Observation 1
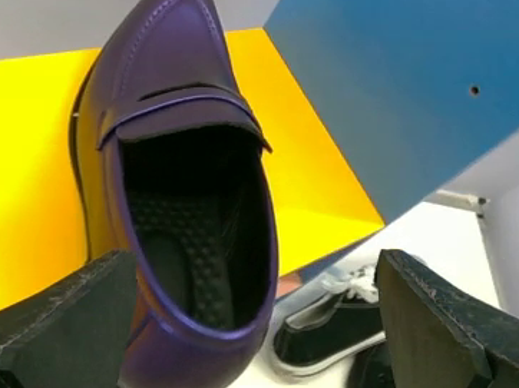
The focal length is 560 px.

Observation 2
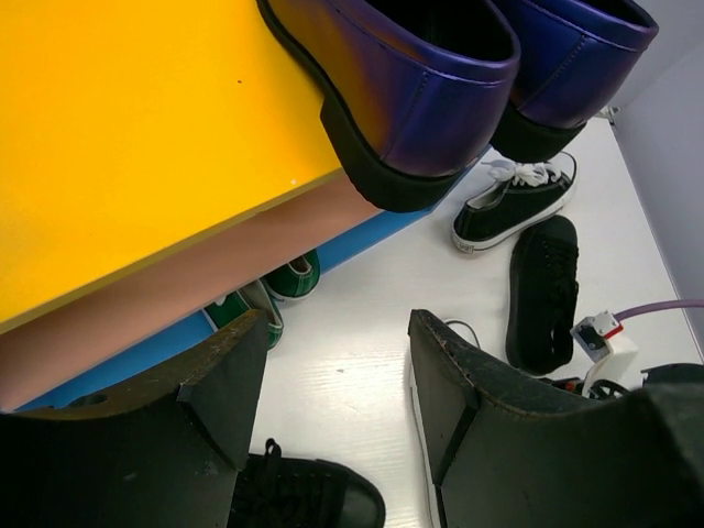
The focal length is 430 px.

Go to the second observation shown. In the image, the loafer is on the right.
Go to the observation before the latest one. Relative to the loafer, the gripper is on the right.
